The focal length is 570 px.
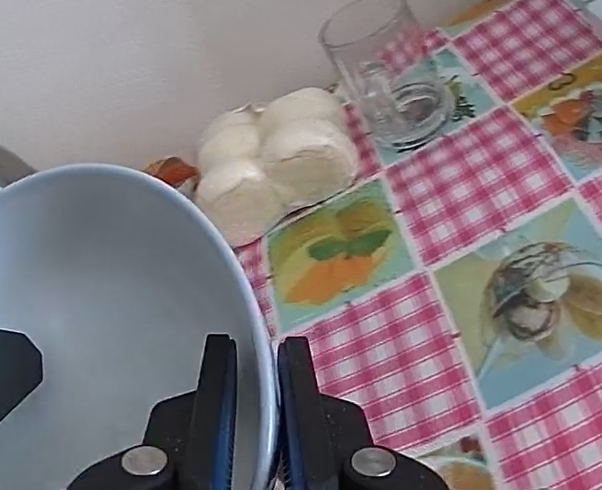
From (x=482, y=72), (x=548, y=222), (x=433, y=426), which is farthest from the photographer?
(x=482, y=72)

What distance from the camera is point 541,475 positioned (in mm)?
262

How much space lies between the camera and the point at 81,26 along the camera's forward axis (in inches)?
21.68

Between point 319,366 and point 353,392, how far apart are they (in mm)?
36

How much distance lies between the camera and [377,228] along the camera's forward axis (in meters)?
0.434

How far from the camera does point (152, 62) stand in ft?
1.946

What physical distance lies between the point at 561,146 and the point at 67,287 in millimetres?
359

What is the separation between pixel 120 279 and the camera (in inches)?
5.81

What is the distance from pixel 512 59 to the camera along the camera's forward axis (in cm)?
48.0

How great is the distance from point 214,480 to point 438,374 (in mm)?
277

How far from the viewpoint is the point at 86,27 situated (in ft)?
1.815

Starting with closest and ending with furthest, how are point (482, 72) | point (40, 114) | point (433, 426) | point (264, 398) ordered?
point (264, 398)
point (433, 426)
point (482, 72)
point (40, 114)

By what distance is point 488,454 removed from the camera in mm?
285

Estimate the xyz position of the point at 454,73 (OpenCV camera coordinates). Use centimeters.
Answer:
(15.0, -16.2, 51.1)

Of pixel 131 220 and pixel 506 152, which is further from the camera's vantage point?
pixel 506 152

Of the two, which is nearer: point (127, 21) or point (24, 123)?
point (127, 21)

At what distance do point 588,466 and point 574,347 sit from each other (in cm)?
7.2

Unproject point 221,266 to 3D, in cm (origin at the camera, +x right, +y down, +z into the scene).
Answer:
(-1.7, 0.5, 12.1)

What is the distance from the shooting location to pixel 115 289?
14.8 cm

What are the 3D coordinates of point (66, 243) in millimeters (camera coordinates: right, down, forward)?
(-65, 0, 148)

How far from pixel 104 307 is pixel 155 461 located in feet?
0.259

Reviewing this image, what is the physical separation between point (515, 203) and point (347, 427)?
1.069 ft

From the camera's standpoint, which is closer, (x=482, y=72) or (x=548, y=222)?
(x=548, y=222)
